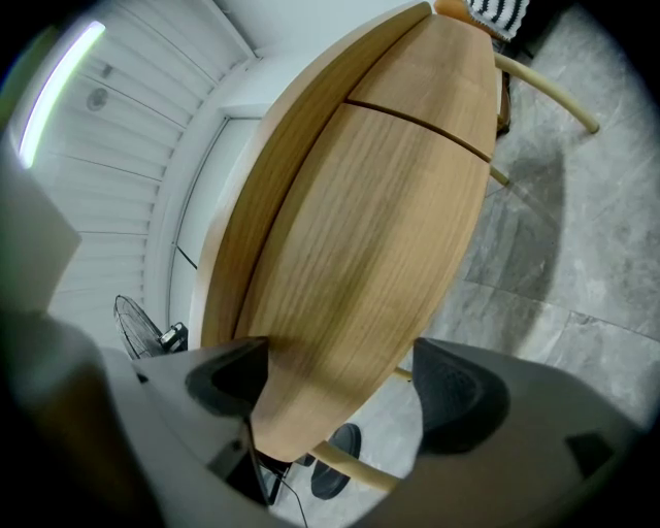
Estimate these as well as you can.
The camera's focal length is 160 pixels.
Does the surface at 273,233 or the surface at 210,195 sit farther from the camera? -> The surface at 210,195
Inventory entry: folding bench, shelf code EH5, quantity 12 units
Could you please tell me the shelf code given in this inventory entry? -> Shelf code EH5
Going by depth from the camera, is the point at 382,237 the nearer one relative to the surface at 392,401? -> Yes
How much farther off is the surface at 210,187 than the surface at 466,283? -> Roughly 900 millimetres
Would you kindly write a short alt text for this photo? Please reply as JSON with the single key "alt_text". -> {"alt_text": "Wide-angle view from a gripper of a bare wooden table on a grey tiled floor, with white walls and a bright strip light"}
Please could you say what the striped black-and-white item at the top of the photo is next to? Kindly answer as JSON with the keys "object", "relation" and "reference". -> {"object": "striped black-and-white item", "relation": "next to", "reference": "end of the wooden table"}
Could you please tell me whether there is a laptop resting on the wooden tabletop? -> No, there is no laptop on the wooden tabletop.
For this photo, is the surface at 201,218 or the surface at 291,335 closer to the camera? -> The surface at 291,335
